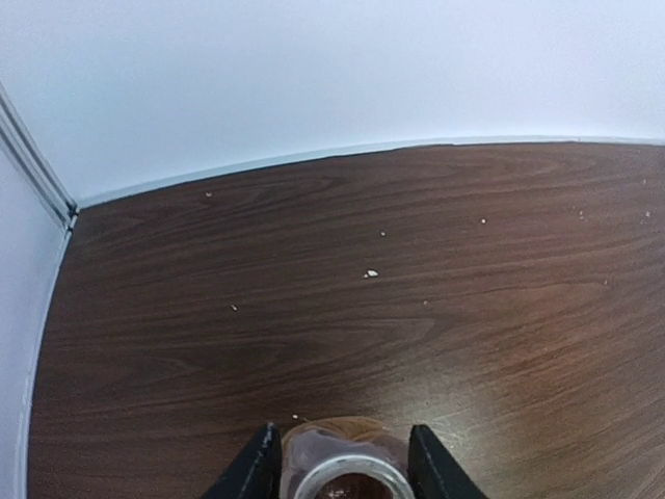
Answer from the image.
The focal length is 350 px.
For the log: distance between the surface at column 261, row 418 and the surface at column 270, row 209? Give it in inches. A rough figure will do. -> About 8 in.
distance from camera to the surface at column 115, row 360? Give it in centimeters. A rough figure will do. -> About 27 cm.
